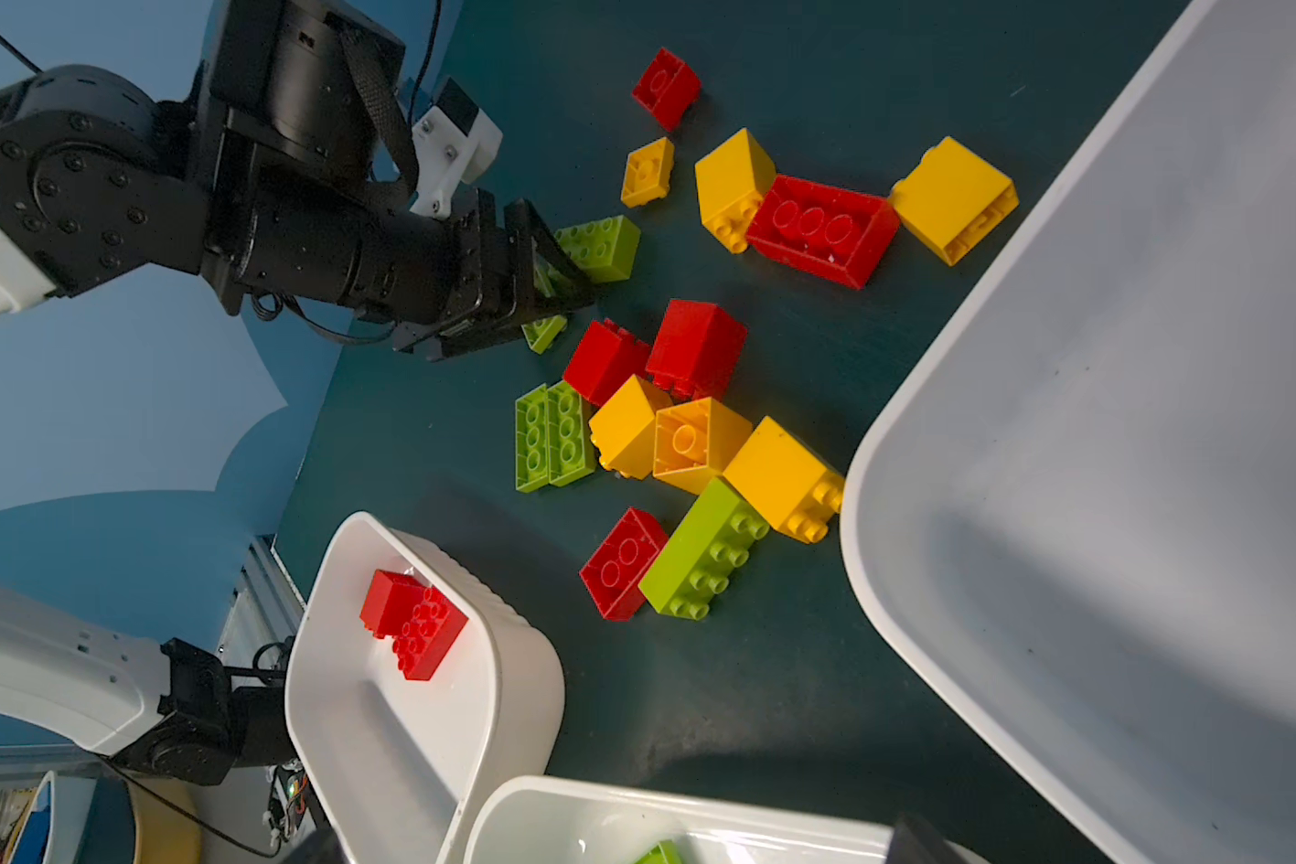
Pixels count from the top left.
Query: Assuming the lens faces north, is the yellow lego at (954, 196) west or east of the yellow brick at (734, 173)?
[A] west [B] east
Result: B
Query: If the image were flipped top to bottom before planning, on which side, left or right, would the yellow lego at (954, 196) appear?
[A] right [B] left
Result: A
